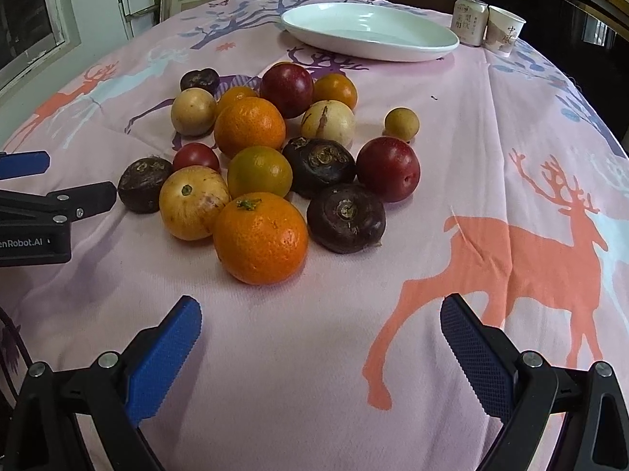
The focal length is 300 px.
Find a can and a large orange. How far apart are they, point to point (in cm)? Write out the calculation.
Can: pixel (471, 13), depth ≈ 37.7 cm
Large orange: pixel (260, 232), depth ≈ 12.3 cm
Difference in the image plane ≈ 45.3 cm
Depth difference = 37.7 - 12.3 = 25.4 cm
Distance = √(difference in the image plane² + depth difference²) = √(45.3² + 25.4²) = 51.9 cm
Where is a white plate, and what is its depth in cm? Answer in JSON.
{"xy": [364, 30], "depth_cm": 40.1}
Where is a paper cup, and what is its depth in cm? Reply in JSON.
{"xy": [503, 30], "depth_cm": 36.9}
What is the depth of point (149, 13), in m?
1.109
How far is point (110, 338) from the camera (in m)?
0.114
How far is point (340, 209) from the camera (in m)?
0.153
